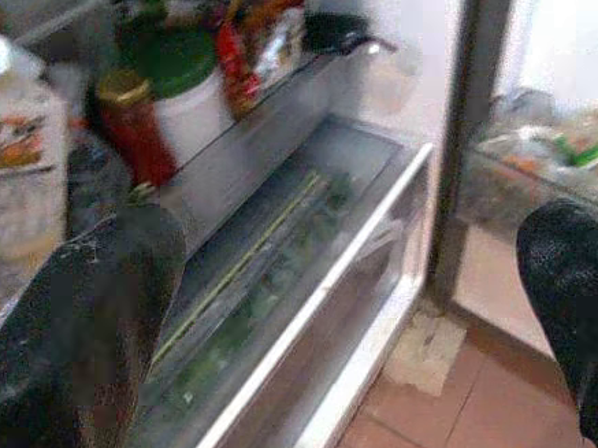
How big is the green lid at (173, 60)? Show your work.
Real size ≈ 7.5 cm
Edge pixels: (122, 60), (215, 60)
Size in pixels = 215 - 122 = 93 px
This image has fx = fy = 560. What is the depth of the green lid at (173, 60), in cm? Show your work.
Depth = focal length * real size / size in pixels = 560 * 7.5 / 93 = 45.2 cm
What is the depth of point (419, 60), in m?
0.59
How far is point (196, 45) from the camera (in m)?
0.47
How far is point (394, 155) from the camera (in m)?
0.66
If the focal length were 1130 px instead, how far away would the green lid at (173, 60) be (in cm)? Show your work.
Depth = focal length * real size / size in pixels = 1130 * 7.5 / 93 = 91.1 cm
